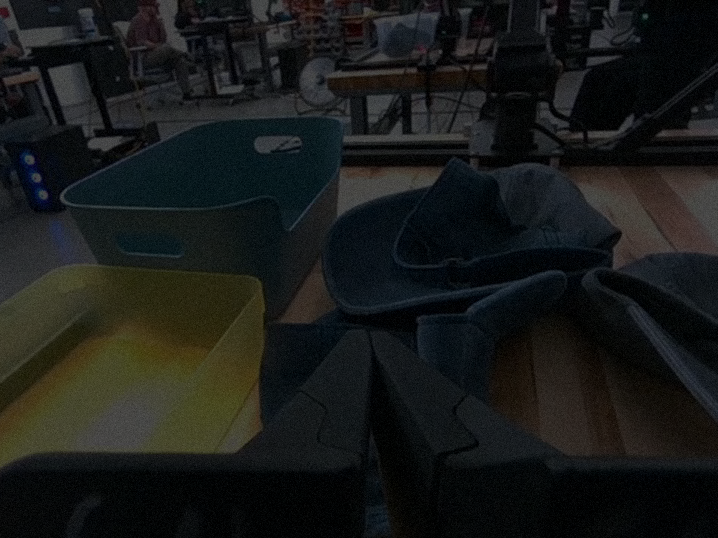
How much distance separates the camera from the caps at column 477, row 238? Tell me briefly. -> The camera is 45.6 cm from the caps at column 477, row 238.
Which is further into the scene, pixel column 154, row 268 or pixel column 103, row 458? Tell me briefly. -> Pixel column 154, row 268 is farther.
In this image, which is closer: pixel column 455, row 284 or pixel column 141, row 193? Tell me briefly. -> The nearer one is pixel column 455, row 284.
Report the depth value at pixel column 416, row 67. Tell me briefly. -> About 168.4 cm from the camera.
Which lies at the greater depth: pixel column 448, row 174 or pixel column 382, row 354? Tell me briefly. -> Pixel column 448, row 174 is more distant.
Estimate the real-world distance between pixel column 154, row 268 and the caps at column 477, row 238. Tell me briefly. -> Estimated: 28.4 cm.
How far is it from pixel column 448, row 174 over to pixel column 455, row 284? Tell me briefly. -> I get 11.6 cm.
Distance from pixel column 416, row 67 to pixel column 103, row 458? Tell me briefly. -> Roughly 180.8 cm.
